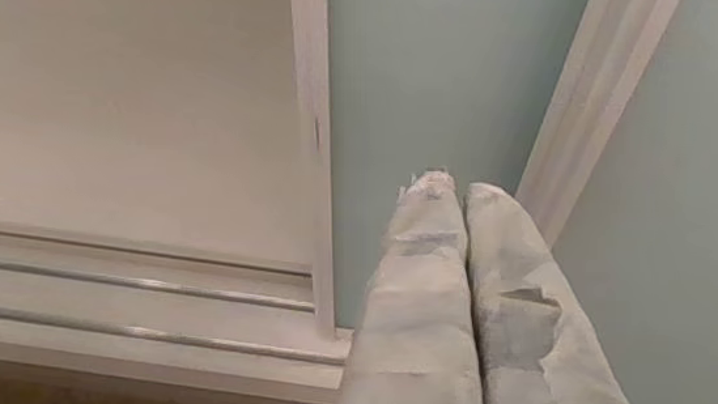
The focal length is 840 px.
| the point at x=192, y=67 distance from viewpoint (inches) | 30.1 |
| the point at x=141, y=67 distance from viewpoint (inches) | 30.1 |
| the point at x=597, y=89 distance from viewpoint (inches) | 11.4 |
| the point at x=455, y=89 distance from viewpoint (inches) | 13.9 |
